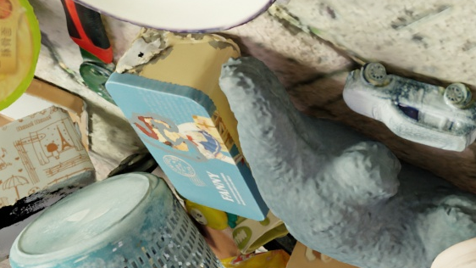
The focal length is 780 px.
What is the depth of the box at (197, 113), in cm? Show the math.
Opposite edges: (205, 34), (206, 206)
Real span ≈ 13.2 cm
Span in pixels = √((206 − 205)² + (206 − 34)²) = 172 px
Depth = focal length × real span ÷ span in pixels = 780 × 13.2 ÷ 172 = 59.9 cm
